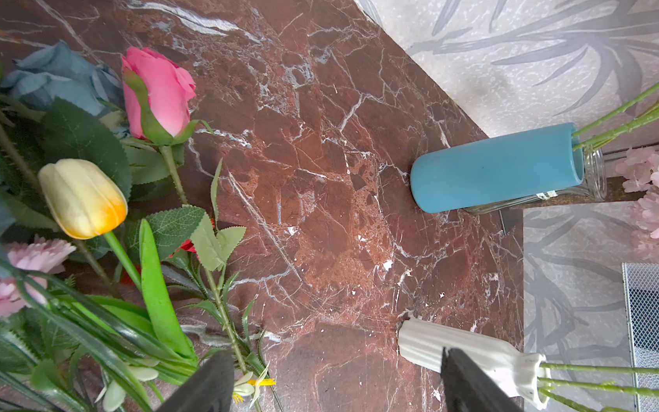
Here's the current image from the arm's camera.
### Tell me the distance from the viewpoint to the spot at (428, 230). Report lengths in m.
0.480 meters.

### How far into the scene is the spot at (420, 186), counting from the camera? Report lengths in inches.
17.2 inches.

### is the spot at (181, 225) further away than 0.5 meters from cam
No.

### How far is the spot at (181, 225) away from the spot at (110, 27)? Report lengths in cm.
18.5 centimeters.

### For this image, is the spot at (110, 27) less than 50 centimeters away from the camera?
Yes.

